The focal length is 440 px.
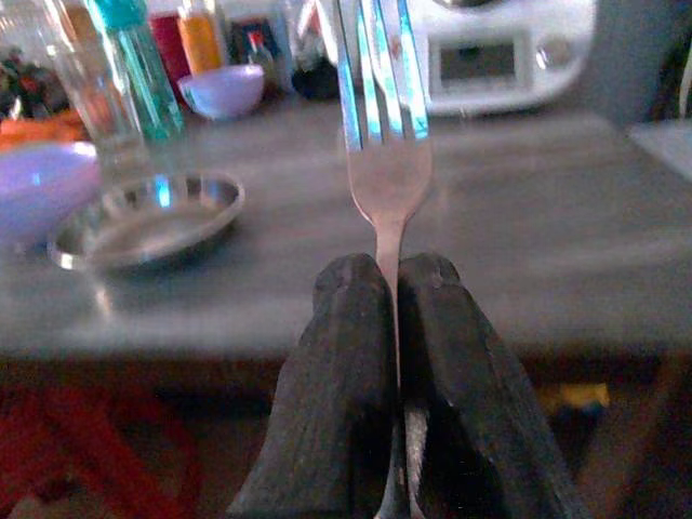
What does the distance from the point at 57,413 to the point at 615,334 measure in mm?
658

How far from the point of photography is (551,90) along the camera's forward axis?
0.503m

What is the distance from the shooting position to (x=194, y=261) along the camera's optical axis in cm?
33.3

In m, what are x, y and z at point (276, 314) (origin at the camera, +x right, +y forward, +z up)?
(-0.041, 0.269, -0.037)

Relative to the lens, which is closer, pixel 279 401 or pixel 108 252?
pixel 279 401

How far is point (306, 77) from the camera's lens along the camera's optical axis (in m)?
0.728

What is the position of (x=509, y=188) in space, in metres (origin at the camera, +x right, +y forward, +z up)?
(0.141, 0.366, 0.055)

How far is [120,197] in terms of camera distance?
0.395 m

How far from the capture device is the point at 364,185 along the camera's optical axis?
0.380ft

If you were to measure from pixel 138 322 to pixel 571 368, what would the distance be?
0.260 m

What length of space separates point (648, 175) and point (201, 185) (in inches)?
15.01

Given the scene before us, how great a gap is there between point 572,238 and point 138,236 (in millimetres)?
337

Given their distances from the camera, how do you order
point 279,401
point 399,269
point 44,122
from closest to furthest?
point 279,401
point 399,269
point 44,122

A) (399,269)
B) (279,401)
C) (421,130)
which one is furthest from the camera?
(421,130)

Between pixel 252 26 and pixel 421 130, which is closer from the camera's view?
pixel 421 130

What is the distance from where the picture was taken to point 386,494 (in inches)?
2.87

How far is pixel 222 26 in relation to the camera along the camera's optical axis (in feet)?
2.463

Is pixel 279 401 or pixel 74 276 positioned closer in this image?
pixel 279 401

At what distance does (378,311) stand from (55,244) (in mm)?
347

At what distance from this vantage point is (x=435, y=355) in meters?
0.064

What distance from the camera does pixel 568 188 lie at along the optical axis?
35.2 cm

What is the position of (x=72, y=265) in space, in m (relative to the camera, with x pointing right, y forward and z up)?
(-0.192, 0.311, -0.008)

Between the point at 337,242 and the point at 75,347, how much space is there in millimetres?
187
